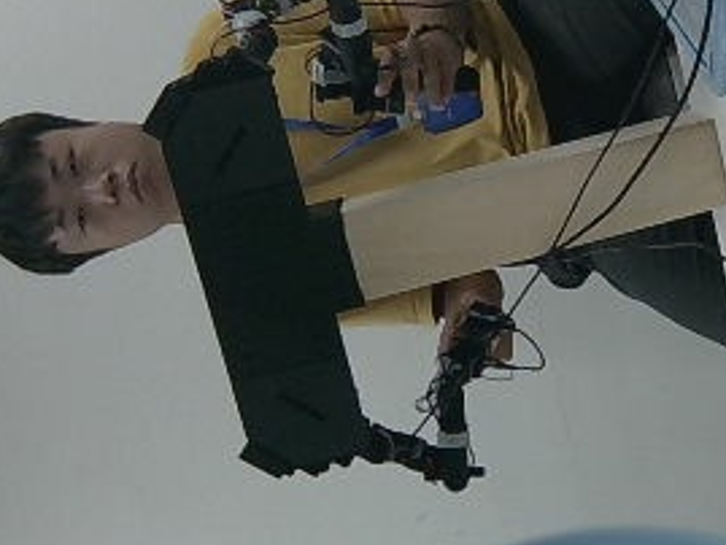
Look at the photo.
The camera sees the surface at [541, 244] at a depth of 1.28 m.
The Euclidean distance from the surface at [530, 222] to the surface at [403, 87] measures 0.27 m.
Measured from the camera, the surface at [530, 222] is 1.28 m away.
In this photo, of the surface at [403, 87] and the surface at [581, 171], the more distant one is the surface at [403, 87].
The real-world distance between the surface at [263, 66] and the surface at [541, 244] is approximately 0.33 m.
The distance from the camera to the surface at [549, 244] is 1.28 m.
